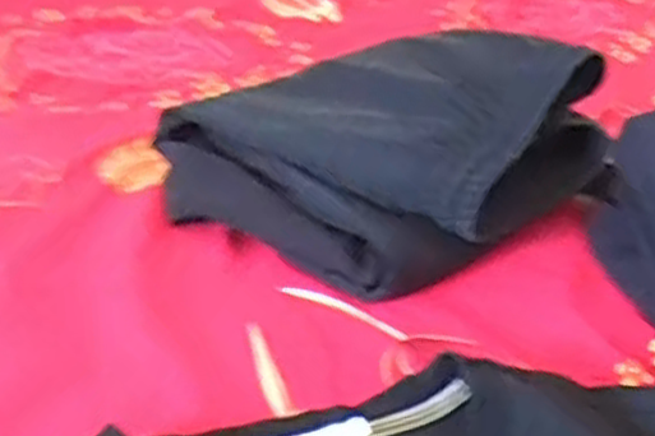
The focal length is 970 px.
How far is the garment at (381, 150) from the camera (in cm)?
75.3
